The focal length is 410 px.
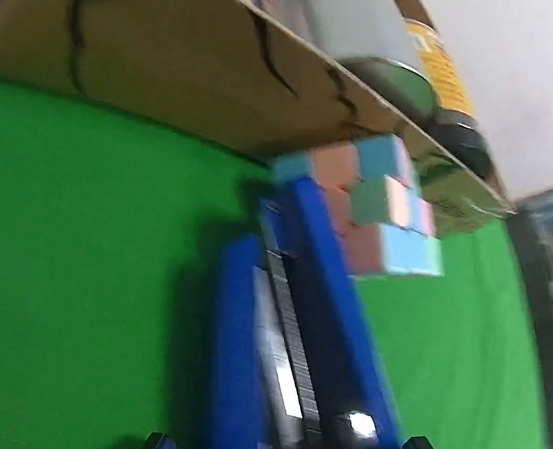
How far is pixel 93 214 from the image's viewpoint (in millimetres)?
134

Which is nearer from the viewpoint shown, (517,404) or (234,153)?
(234,153)

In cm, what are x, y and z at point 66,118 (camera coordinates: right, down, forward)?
(-7.8, -4.5, 13.8)

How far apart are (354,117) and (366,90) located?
19 millimetres

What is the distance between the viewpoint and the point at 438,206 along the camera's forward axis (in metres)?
0.26

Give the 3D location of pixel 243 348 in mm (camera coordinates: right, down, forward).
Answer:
(-11, 42, 134)

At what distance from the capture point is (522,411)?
1.456ft

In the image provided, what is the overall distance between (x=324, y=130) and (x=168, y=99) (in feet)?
0.23

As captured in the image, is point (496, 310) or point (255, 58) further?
point (496, 310)

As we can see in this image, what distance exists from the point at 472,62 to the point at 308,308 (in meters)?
1.44

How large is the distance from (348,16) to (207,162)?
97 mm

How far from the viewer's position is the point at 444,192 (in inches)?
9.39

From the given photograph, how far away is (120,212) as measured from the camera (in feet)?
0.47

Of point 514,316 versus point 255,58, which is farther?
point 514,316

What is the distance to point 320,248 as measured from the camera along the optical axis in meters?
0.15

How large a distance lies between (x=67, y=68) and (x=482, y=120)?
175.6 cm

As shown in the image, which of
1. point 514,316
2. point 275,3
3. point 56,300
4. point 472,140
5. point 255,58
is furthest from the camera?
point 514,316

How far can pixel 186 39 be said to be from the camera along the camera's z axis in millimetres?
127

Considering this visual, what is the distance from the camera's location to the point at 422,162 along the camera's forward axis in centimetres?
20.7

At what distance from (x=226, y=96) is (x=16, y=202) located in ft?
0.29

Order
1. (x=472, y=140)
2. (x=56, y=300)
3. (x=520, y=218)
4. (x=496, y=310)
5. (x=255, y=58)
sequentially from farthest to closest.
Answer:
(x=520, y=218) > (x=496, y=310) > (x=472, y=140) > (x=255, y=58) > (x=56, y=300)

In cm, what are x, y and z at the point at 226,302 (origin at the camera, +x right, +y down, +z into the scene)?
(-1.8, 2.7, 14.4)

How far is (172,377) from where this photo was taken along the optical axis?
0.436 ft
